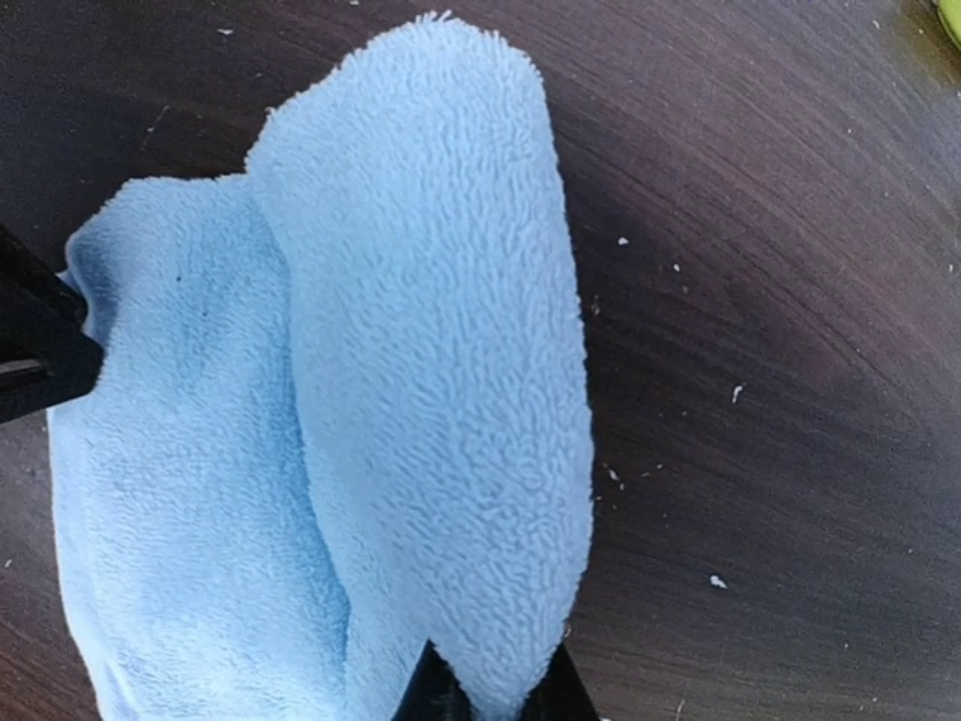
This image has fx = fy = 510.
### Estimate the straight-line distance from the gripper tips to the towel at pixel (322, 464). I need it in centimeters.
~4.9cm.

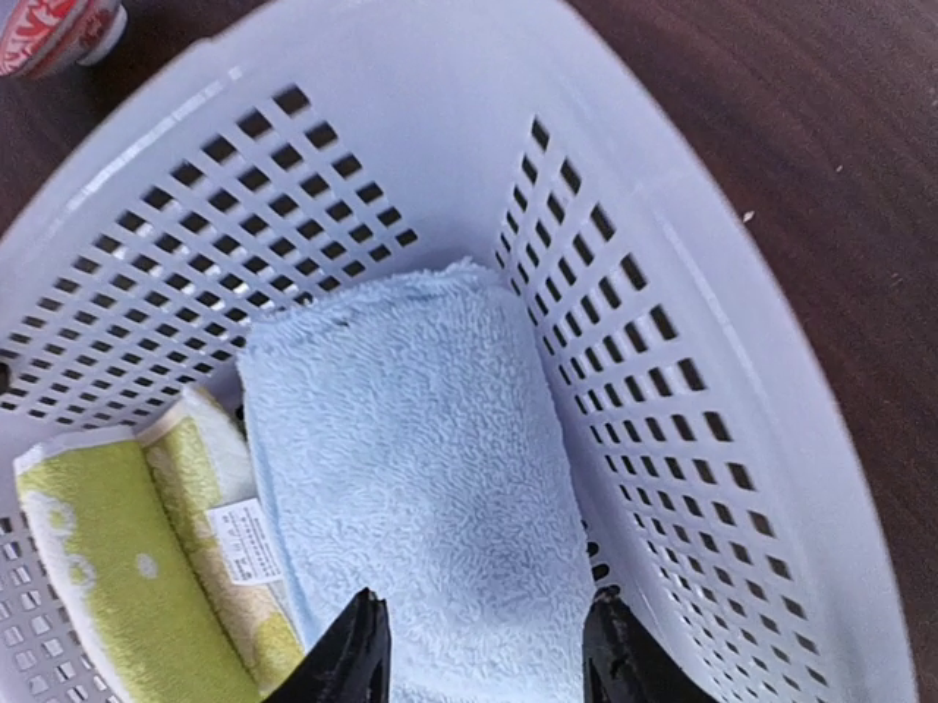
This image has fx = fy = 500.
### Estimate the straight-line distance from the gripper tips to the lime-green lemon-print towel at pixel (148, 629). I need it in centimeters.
~12.9cm.

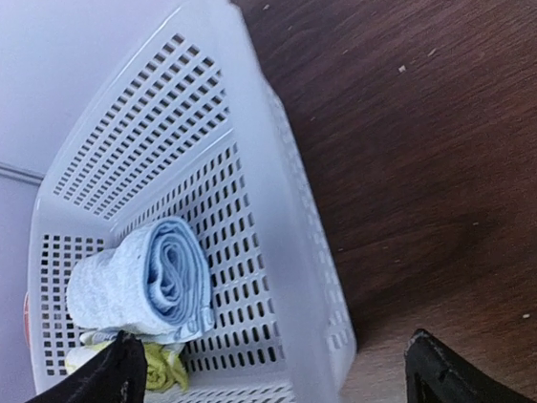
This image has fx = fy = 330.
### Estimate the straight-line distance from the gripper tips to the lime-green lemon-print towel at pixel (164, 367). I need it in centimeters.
~17.3cm.

